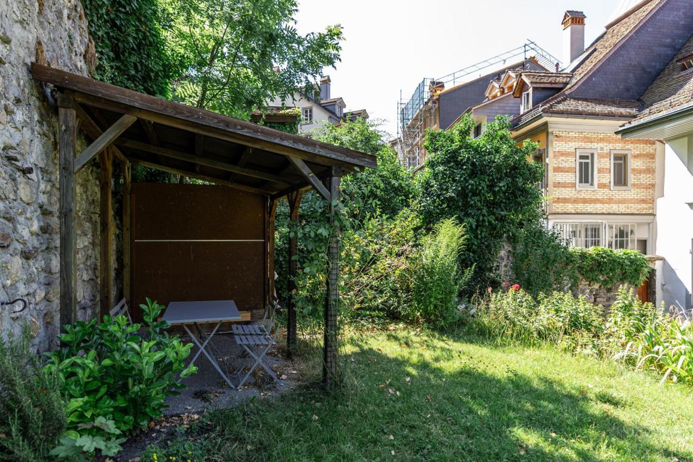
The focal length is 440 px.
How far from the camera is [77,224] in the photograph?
13.6ft

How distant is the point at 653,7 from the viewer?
1409 cm

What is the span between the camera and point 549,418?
4.01 metres

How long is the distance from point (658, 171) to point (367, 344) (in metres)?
12.3

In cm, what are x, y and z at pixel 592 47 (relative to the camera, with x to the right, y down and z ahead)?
(879, -656, 1616)

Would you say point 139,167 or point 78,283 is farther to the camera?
point 139,167

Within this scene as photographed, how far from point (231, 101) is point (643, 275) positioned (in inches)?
403

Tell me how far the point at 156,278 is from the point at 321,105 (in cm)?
2511

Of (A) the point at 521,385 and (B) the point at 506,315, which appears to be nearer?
(A) the point at 521,385

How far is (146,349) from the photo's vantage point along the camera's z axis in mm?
2950

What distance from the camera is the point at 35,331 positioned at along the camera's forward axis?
3.02 metres

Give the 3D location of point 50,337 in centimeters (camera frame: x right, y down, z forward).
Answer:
(-229, 83, 327)

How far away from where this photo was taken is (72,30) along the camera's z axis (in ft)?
13.7

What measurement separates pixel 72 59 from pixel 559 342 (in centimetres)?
715

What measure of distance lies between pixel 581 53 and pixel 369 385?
56.7 ft

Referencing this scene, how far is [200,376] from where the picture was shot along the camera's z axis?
4.73 m

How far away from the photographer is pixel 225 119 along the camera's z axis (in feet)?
12.0

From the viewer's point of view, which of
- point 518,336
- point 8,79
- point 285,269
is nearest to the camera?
point 8,79

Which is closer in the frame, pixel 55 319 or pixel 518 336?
pixel 55 319

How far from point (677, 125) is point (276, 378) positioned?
9.06 metres

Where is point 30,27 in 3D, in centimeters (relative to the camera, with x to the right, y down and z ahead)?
(-232, -149, 318)

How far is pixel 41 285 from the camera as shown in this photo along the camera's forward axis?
3197 millimetres

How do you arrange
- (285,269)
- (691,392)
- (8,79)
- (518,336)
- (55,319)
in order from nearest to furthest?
(8,79)
(55,319)
(691,392)
(518,336)
(285,269)
